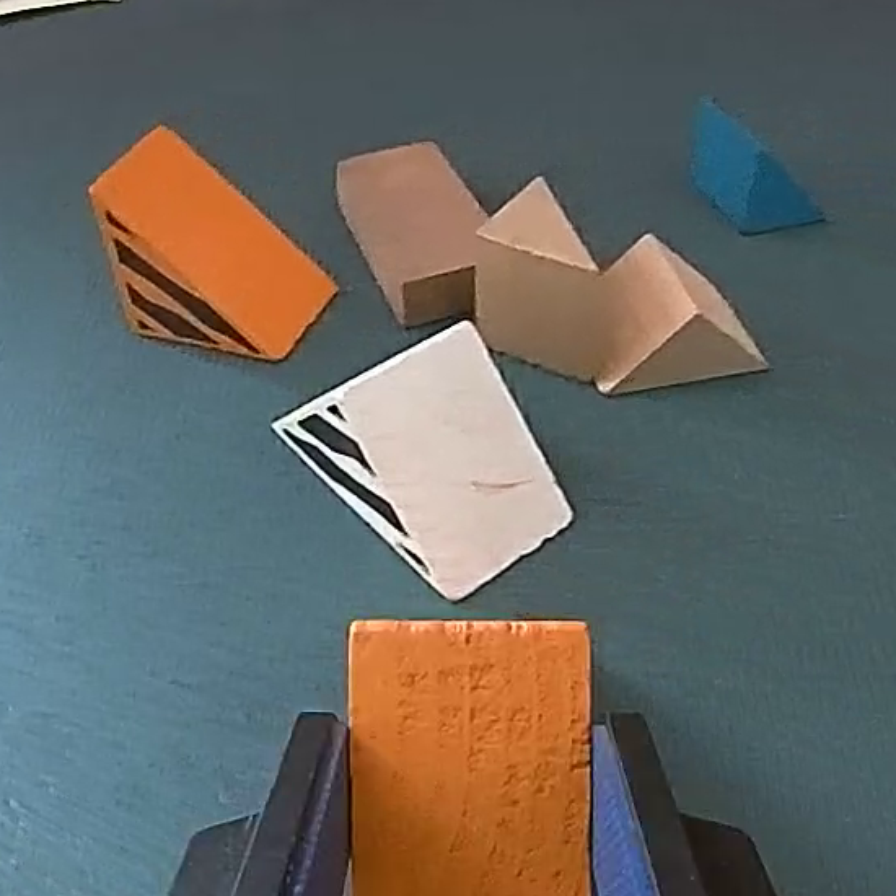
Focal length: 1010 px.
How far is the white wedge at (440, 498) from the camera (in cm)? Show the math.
Actual size ~ 4.3 cm
Edges: (369, 369), (488, 584)
Size in pixels = sqrt((488 - 369)**2 + (584 - 369)**2) = 246 px
Distance from the camera = focal length * actual size / size in pixels = 1010 * 4.3 / 246 = 17.7 cm
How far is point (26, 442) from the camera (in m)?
0.20
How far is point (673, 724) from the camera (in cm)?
15.4
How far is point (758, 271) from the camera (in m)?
0.24
